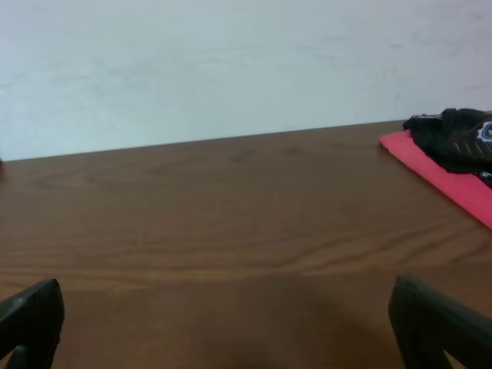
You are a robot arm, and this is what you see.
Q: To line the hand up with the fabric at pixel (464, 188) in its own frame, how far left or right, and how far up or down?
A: right 27 centimeters; down 9 centimeters
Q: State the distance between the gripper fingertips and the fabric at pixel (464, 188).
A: 39 centimeters
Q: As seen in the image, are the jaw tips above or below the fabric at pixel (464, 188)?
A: below
